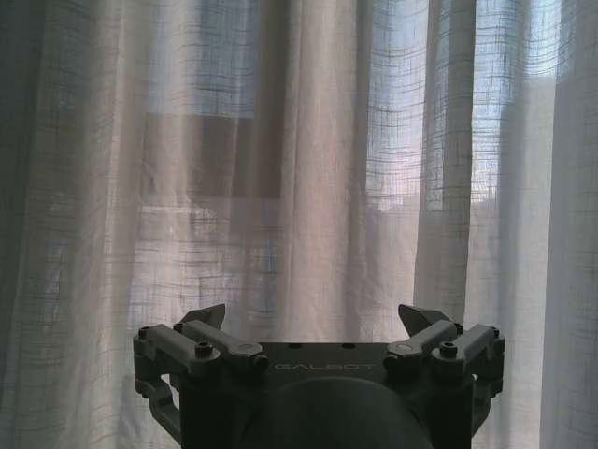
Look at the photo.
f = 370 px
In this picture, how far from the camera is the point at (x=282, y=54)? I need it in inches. 16.9 in
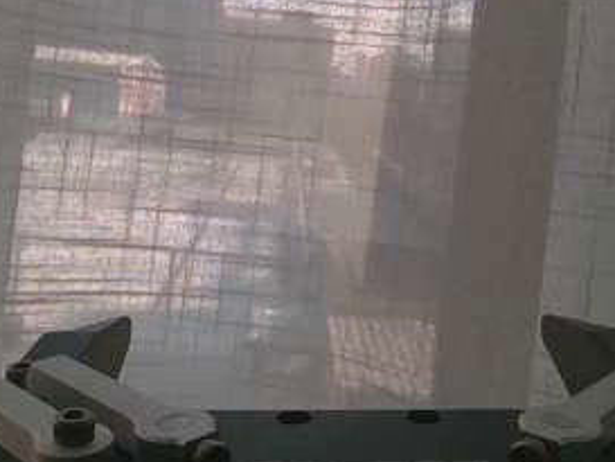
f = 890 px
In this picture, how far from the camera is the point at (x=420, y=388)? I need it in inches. 13.9 in
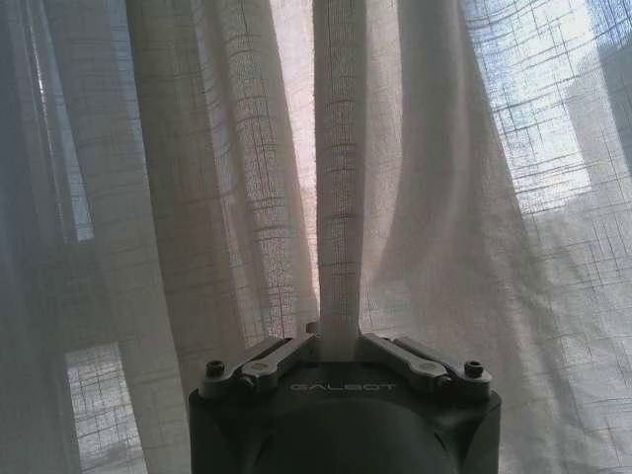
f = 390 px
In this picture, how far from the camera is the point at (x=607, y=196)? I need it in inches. 10.5 in
